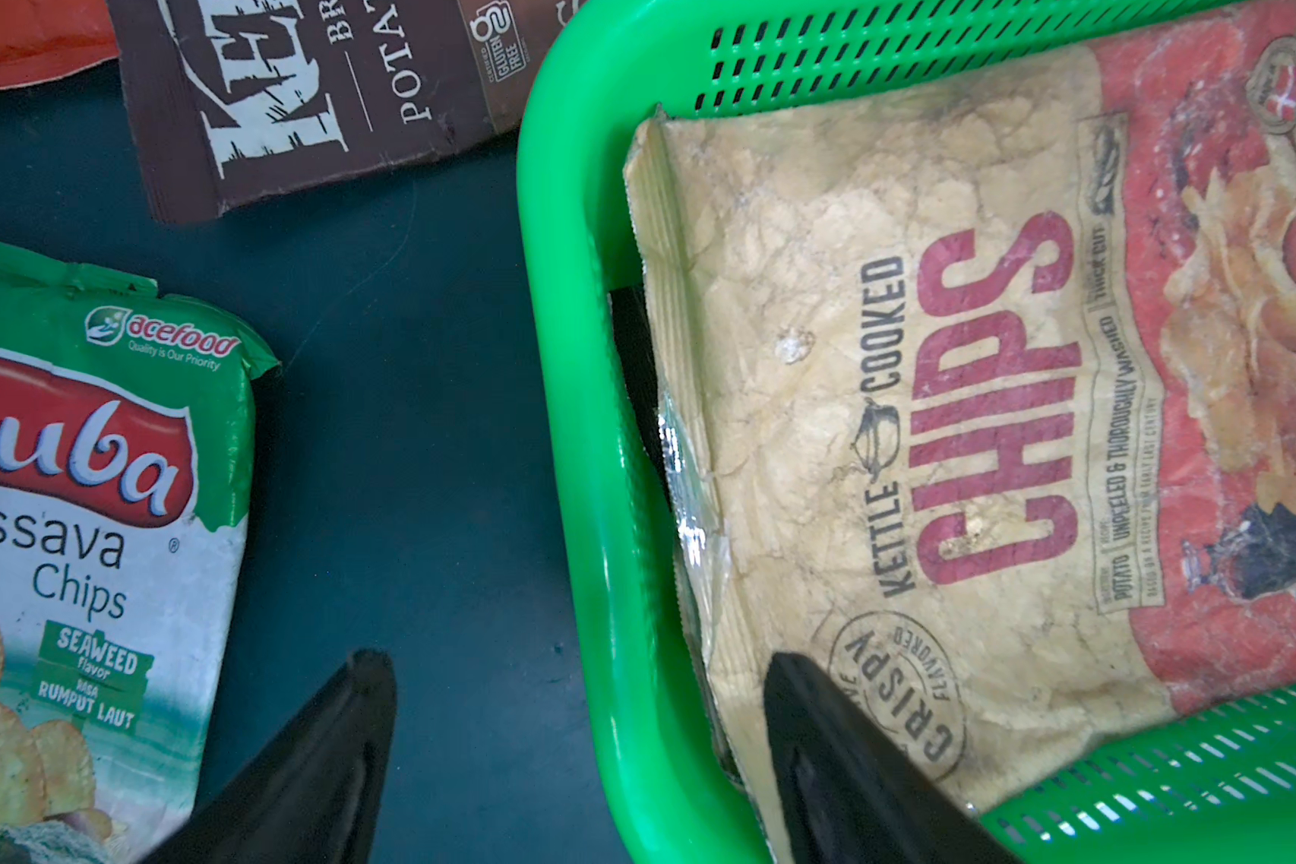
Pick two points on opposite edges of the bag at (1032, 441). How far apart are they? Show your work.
Physical size ≈ 19.6 cm
Endpoints: (960, 75), (1093, 748)
Size in the image = √((1093 - 960)² + (748 - 75)²) = 686 px
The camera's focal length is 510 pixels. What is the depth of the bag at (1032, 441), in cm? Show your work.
Depth = focal length × physical size / size in the image = 510 × 19.6 / 686 = 14.6 cm
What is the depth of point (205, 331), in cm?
19.5
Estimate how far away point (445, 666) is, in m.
0.221
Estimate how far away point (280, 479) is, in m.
0.224
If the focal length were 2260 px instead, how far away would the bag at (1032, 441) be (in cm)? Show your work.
Depth = focal length × physical size / size in the image = 2260 × 19.6 / 686 = 64.6 cm
